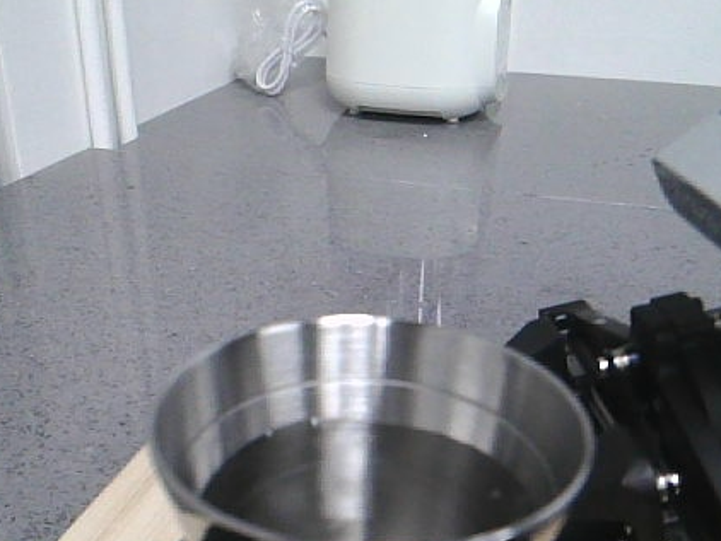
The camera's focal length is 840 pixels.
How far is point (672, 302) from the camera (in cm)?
25.5
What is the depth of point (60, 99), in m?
0.791
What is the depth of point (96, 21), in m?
0.795
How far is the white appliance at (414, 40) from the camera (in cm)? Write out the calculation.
Actual span ≈ 21.1 cm
Edges: (327, 40), (508, 40)
Apparent span = 508 - 327 = 181 px
Distance from the camera = focal length * actual span / apparent span = 840 * 21.1 / 181 = 97.9 cm
